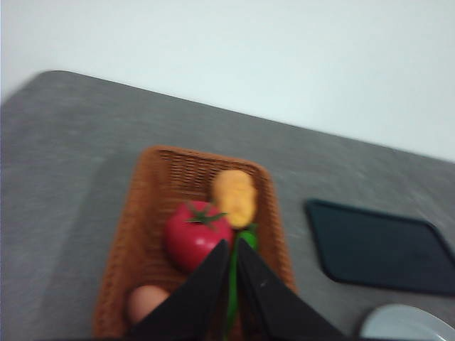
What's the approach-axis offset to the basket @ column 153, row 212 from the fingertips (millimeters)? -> 287 mm
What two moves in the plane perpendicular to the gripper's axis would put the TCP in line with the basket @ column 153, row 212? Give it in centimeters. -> 10.9 cm to the left, 13.7 cm down
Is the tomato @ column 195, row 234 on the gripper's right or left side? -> left
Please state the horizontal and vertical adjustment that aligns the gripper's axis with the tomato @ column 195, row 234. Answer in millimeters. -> 41 mm to the left, 117 mm down
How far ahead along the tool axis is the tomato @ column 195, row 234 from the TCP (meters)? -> 0.200 m
